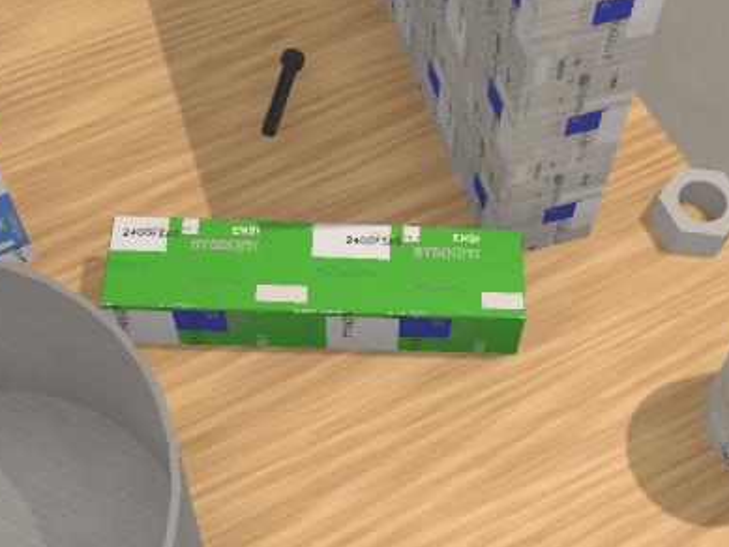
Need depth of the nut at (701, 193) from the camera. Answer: 623 millimetres.
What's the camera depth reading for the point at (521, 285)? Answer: 562 millimetres.
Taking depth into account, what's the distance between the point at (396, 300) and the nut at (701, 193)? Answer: 178 millimetres.
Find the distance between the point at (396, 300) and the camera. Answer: 558 millimetres.
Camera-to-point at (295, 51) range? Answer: 662 millimetres.
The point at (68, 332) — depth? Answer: 500 millimetres.
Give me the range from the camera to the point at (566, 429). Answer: 566 millimetres.
